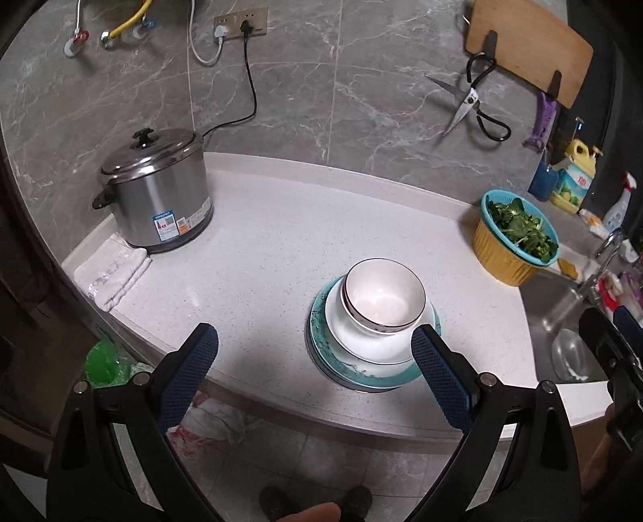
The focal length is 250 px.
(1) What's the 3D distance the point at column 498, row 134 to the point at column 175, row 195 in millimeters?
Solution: ~794 millimeters.
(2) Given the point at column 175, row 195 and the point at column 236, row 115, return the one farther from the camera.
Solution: The point at column 236, row 115.
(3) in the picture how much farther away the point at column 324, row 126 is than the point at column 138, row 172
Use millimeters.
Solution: ~259 millimeters.
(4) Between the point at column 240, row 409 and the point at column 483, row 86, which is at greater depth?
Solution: The point at column 240, row 409.
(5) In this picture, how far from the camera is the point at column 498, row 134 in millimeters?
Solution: ~461 millimeters.
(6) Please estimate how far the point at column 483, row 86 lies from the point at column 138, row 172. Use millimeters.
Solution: ~798 millimeters.
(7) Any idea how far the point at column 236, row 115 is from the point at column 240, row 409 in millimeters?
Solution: ~1260 millimeters.
